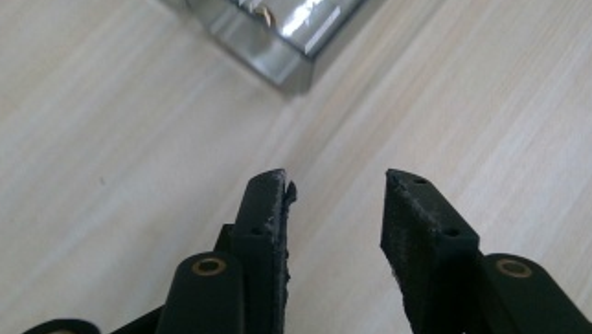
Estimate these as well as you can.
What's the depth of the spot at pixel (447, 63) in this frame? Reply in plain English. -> The spot at pixel (447, 63) lies at roughly 17.9 cm from the camera.
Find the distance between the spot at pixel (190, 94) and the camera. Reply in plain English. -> The image puts the spot at pixel (190, 94) at a depth of 17.1 cm.
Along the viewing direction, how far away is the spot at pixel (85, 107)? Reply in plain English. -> Along the camera's viewing axis, the spot at pixel (85, 107) is 16.9 cm out.
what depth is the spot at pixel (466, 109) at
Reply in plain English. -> Seen from the camera, the spot at pixel (466, 109) lies at a depth of 17.5 cm.
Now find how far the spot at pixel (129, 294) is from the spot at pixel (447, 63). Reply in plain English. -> Taking depth into account, the spot at pixel (447, 63) and the spot at pixel (129, 294) are 16.6 cm apart.
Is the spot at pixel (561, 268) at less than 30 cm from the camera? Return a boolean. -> true
